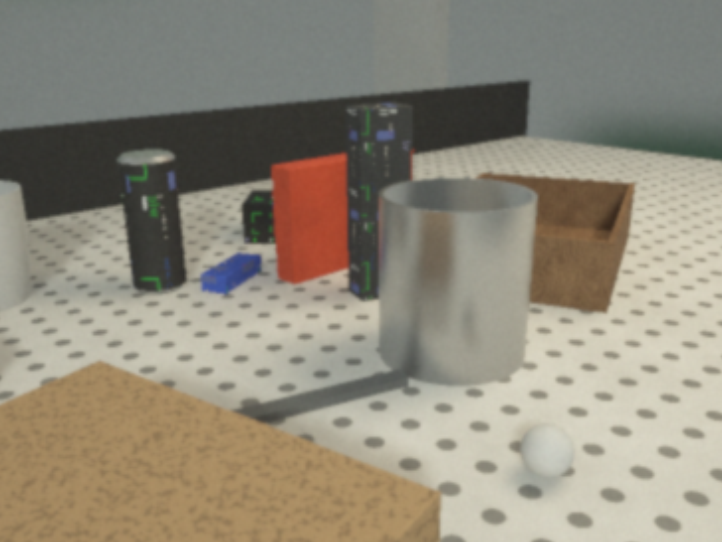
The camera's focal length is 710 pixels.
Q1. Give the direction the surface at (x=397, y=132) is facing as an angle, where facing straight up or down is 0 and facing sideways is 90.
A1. 90°

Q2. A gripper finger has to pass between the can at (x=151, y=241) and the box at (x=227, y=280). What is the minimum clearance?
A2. 21 mm

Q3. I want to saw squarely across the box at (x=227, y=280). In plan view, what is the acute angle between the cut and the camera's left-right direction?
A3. 20°

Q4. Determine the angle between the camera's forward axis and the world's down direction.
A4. 71°

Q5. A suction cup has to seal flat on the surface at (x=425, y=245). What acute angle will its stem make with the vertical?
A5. 90°

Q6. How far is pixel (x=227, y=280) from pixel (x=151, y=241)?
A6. 80 mm

